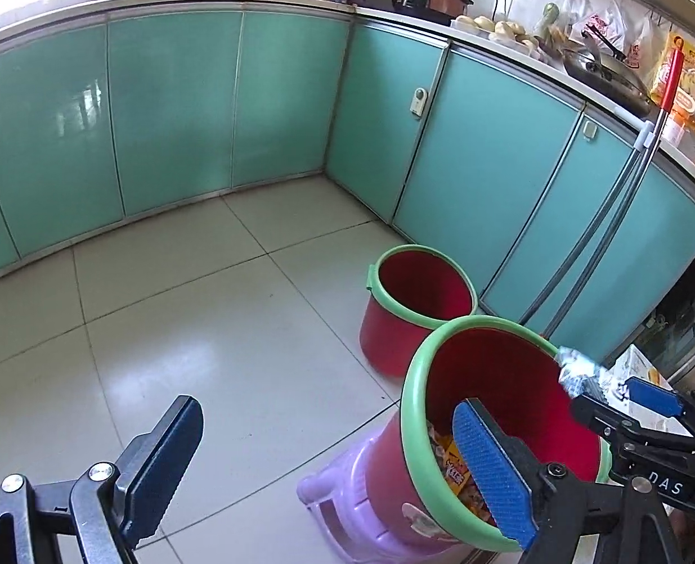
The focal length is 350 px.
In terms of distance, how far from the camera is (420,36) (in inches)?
33.29

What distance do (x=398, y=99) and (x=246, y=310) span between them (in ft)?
2.671

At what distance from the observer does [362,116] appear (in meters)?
1.161

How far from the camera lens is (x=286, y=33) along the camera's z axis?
0.898 meters

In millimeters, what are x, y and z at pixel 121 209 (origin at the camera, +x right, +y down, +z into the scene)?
(-740, -252, 950)

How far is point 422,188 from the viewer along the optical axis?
3.559ft

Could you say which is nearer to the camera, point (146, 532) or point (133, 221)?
point (146, 532)

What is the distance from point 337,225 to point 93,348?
2.945 feet

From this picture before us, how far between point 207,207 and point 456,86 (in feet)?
3.031

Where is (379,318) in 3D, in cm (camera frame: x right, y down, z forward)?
(6.9, 7.7, 73.2)

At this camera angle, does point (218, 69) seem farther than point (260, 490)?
Yes

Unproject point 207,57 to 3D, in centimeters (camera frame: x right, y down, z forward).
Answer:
(-39.6, -67.4, 80.2)

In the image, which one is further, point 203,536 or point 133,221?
point 133,221

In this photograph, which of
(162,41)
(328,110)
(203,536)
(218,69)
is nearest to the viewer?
(203,536)

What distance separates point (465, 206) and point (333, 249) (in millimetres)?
448

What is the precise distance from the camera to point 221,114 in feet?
3.204

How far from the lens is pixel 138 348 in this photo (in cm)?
72.5

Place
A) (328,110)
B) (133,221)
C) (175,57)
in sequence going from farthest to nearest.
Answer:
(328,110) > (133,221) > (175,57)

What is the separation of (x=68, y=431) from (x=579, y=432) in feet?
3.038

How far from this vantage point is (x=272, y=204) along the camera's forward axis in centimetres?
125.4

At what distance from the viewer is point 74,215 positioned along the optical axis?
0.827m

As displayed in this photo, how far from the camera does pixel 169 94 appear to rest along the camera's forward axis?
0.805 m

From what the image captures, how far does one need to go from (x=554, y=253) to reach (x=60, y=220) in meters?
1.453
